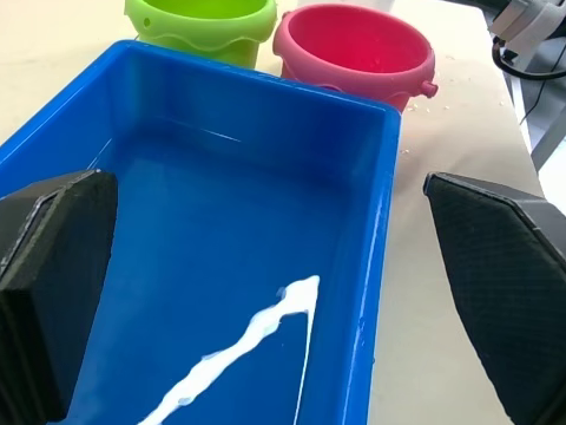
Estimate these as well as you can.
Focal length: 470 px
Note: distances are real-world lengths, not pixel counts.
Query: What's the as-the-crow-flies distance from the spot at (479, 158) to the spot at (374, 265)?
Result: 261 mm.
Query: Which is at less depth: the spot at (374, 265) or the spot at (563, 128)?
Result: The spot at (374, 265).
Query: What is the distance between the camera and the spot at (354, 171)?
Result: 305 mm.
Query: How far is it from the spot at (563, 128) over to the spot at (487, 272)?
Result: 1577 mm.
Query: Estimate depth: the spot at (487, 272).
Result: 80 mm.
Query: What's the depth of the spot at (479, 158) in this frame?
Result: 391 mm.
Query: Which is nearest the camera out of the spot at (472, 283) and the spot at (281, 98)?
Result: The spot at (472, 283).
